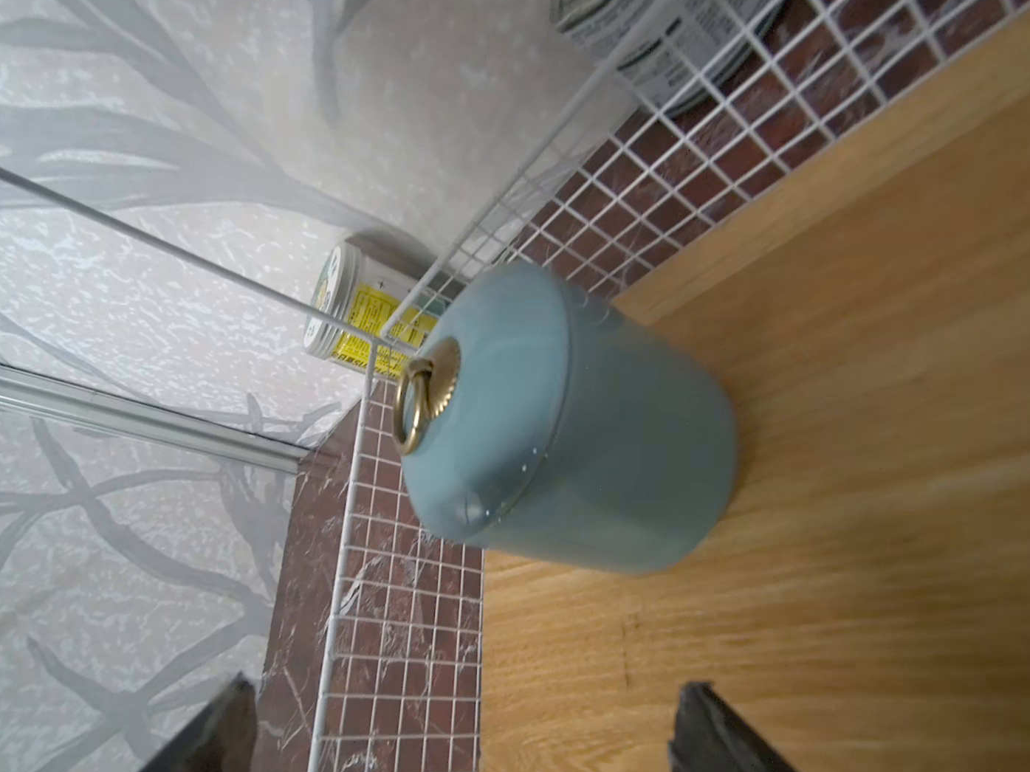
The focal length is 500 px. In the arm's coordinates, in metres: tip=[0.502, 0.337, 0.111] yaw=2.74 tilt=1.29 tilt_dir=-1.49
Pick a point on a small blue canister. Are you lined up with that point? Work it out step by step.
Small blue canister: at (563, 428)
Spot straight below the gripper: (733, 719)
Offset right in the image ≈ 0.019 m (measured parallel to the ground, though from here the point appears left of the landing spot)
Offset up in the image ≈ 0.052 m
Image right, in the arm's axes = (cos(yaw), sin(yaw)) = (cos(2.74), sin(2.74)) = (-0.920, 0.391)
Image up, in the arm's axes = (-sin(yaw), cos(yaw)) = (-0.391, -0.920)
Move = offset right × image right + offset up × image up = 0.019 × (-0.920, 0.391) + 0.052 × (-0.391, -0.920) = (-0.038, -0.040) m
New position = tip + move = (0.502, 0.337) + (-0.038, -0.040) = (0.464, 0.297) m
Length of the move = √((-0.038)² + (-0.040)²) = 0.055 m
Lined up (within 0.02 m)? 0.055 ≥ 0.02, so no
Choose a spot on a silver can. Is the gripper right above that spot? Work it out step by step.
Silver can: at (598, 1)
Spot straight below the gripper: (733, 719)
Offset right in the image ≈ 0.047 m (measured parallel to the ground, though from here the point appears left of the landing spot)
Offset up in the image ≈ 0.222 m
Image right, in the arm's axes = (cos(yaw), sin(yaw)) = (cos(2.74), sin(2.74)) = (-0.920, 0.391)
Image up, in the arm's axes = (-sin(yaw), cos(yaw)) = (-0.391, -0.920)
Move = offset right × image right + offset up × image up = 0.047 × (-0.920, 0.391) + 0.222 × (-0.391, -0.920) = (-0.130, -0.186) m
New position = tip + move = (0.502, 0.337) + (-0.130, -0.186) = (0.372, 0.151) m
Length of the move = √((-0.130)² + (-0.186)²) = 0.227 m
Lined up (within 0.02 m)? 0.227 ≥ 0.02, so no
